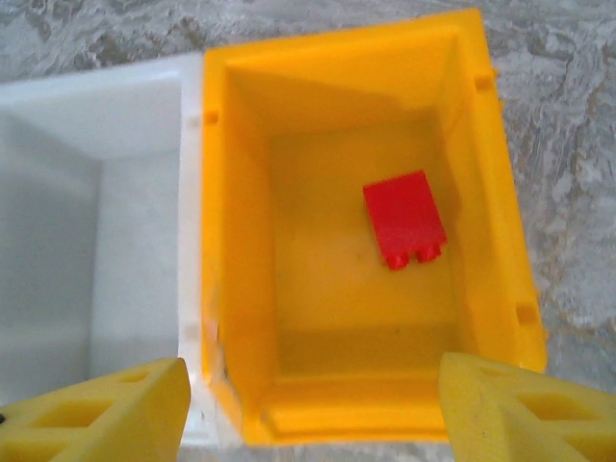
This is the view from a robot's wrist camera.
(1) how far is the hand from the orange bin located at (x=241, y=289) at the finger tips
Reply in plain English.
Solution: The gap from the gripper tips to the orange bin located at (x=241, y=289) is around 3.0 inches.
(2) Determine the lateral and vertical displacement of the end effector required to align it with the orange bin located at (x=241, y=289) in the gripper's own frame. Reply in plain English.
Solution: The alignment correction needed for the orange bin located at (x=241, y=289) in the gripper's frame is 1.2 inches to the left and 0.8 inches down.
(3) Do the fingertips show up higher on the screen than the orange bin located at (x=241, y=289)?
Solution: No.
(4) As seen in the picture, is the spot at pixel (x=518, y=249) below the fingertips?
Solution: No.
